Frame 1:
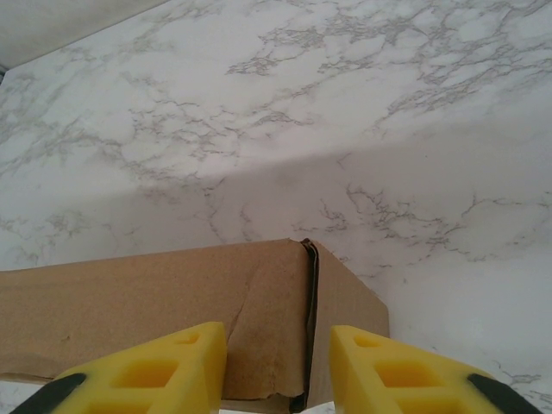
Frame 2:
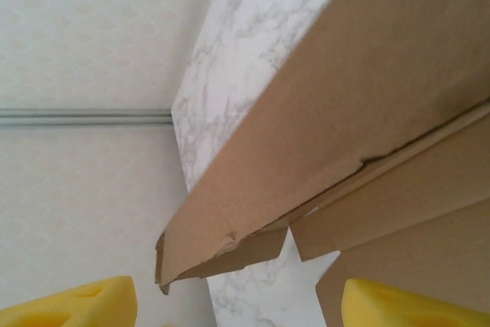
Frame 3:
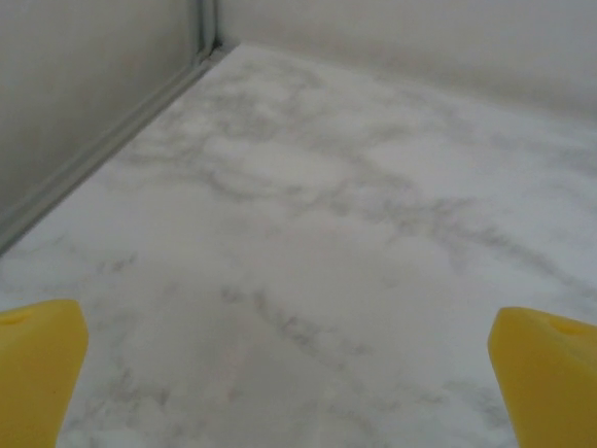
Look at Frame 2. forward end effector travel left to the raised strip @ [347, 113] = 12 mm
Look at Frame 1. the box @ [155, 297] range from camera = 125 mm
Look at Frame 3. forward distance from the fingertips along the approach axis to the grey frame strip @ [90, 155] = 254 mm
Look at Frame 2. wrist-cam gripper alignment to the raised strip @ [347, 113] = 27 mm right and 49 mm up
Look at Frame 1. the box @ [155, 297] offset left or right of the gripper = 45 mm left
